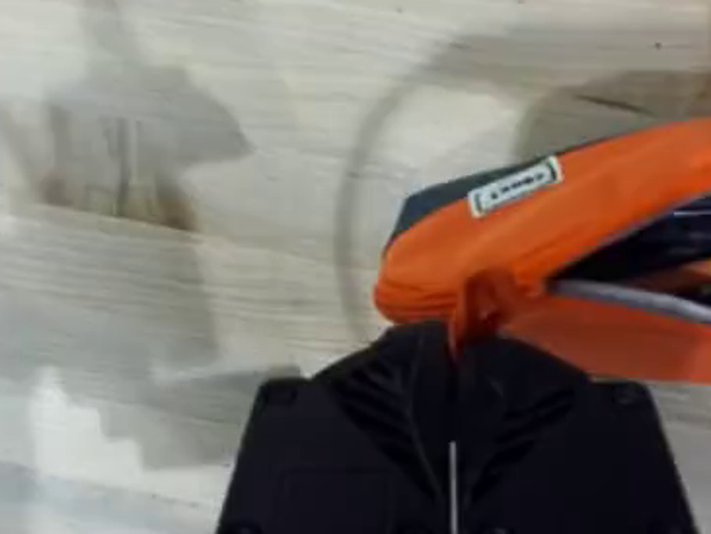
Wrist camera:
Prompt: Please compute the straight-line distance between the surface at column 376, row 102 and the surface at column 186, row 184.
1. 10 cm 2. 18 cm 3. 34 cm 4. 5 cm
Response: 1

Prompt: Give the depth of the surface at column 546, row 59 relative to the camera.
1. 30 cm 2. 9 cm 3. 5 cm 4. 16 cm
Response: 1

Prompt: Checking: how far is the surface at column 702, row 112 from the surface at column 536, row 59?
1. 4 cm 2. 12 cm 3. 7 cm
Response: 3

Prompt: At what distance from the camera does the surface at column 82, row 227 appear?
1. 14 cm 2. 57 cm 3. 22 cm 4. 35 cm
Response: 4

